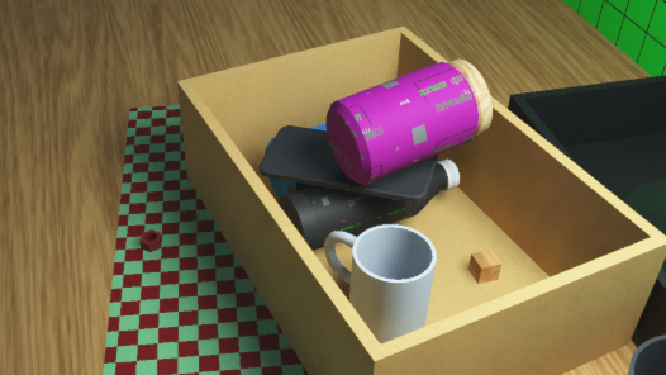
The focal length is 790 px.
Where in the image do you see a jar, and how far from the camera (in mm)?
(408,119), 671 mm

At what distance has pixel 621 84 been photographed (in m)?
0.873

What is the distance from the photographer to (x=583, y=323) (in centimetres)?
62.1

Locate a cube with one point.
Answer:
[484,266]

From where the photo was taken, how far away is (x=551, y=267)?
735mm

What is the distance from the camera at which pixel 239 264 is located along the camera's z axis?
74.4 cm

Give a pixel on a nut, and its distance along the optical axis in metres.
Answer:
(151, 241), 0.749 metres

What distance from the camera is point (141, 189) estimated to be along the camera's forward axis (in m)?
0.825

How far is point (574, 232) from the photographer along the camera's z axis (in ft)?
2.273

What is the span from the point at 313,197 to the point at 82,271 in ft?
0.745

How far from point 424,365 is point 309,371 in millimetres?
132

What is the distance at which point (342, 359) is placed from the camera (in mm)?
564

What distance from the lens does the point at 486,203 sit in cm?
80.0

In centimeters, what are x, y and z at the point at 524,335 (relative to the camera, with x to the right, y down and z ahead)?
(14.1, 10.9, 58.7)

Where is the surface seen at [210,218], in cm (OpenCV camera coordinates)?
(-12.4, 3.1, 79.3)
